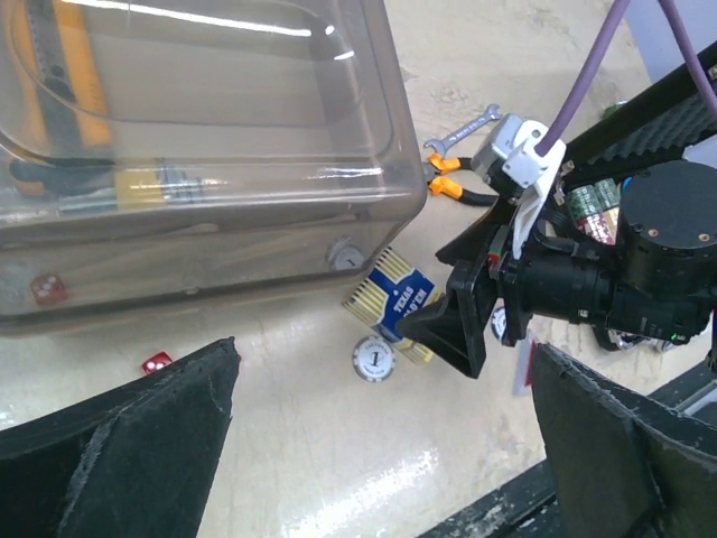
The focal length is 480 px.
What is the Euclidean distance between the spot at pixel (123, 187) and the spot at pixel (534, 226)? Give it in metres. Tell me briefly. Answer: Close to 0.240 m.
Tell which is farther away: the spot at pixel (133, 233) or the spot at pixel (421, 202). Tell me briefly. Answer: The spot at pixel (421, 202).
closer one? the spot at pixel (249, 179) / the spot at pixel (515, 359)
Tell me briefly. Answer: Closer: the spot at pixel (249, 179)
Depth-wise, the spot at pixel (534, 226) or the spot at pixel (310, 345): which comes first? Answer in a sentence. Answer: The spot at pixel (534, 226) is nearer.
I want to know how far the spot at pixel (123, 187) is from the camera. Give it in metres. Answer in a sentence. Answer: I'd estimate 0.187 m.
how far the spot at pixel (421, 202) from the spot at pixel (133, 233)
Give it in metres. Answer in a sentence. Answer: That's roughly 0.126 m.
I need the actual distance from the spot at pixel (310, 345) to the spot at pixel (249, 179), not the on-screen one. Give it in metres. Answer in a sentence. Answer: My estimate is 0.227 m.
